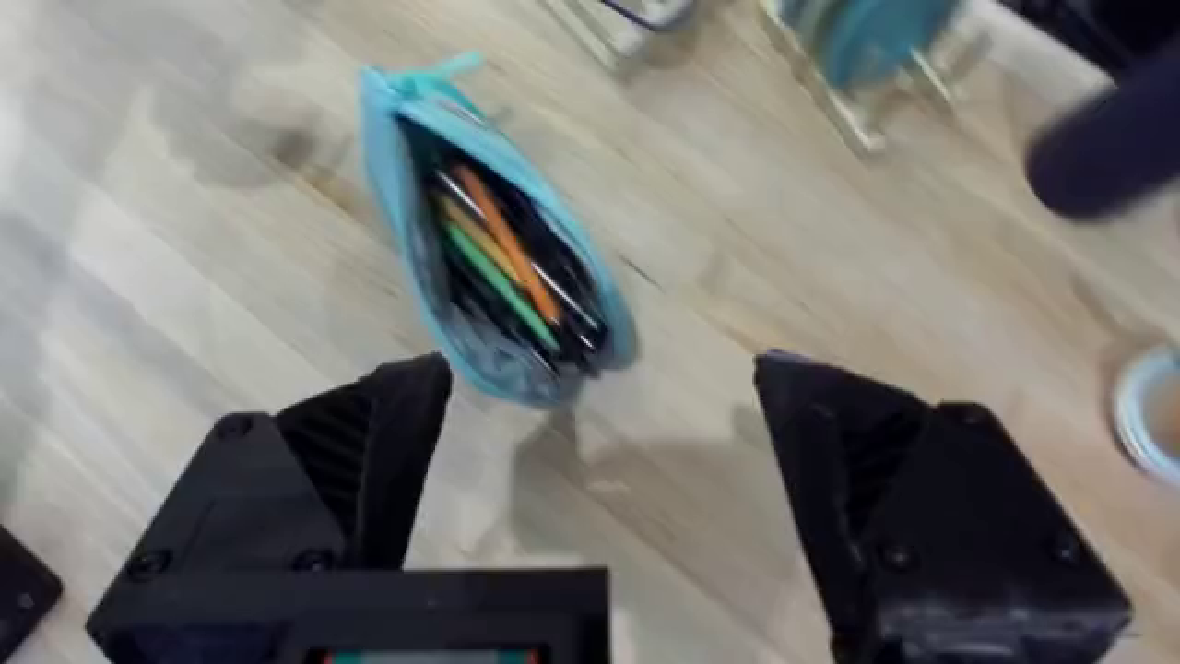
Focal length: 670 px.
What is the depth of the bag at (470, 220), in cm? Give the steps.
Physical size ≈ 22.2 cm
Edges: (379, 69), (574, 391)
Size in pixels = √((574 - 379)² + (391 - 69)²) = 376 px
Depth = focal length · physical size / size in pixels = 670 · 22.2 / 376 = 39.6 cm
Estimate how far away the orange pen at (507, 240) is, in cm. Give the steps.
Physical size ≈ 11.3 cm
Edges: (462, 165), (557, 323)
Size in pixels = √((557 - 462)² + (323 - 165)²) = 184 px
Depth = focal length · physical size / size in pixels = 670 · 11.3 / 184 = 41.1 cm
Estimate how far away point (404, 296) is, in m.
0.45
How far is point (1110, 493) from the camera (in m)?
0.42
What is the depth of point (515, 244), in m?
0.40
